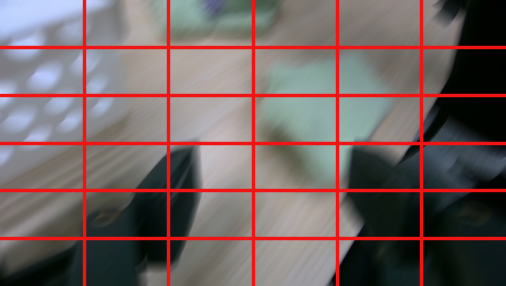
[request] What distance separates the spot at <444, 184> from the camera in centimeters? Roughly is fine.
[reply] 110 centimetres
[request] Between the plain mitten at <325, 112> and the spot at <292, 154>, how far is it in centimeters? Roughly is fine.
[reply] 3 centimetres
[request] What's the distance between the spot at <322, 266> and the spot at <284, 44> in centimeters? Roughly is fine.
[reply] 17 centimetres
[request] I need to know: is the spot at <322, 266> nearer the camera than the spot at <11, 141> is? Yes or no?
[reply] no
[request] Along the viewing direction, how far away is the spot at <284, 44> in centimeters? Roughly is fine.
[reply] 22 centimetres
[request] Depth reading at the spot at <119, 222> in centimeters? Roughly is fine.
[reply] 6 centimetres
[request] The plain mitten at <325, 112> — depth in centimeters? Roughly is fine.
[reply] 17 centimetres
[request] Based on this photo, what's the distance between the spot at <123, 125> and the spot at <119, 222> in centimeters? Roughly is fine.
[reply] 10 centimetres
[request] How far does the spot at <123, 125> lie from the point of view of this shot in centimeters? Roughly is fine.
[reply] 15 centimetres
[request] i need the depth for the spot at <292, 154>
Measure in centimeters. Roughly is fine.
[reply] 17 centimetres
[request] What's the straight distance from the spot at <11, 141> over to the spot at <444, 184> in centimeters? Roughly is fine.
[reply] 137 centimetres
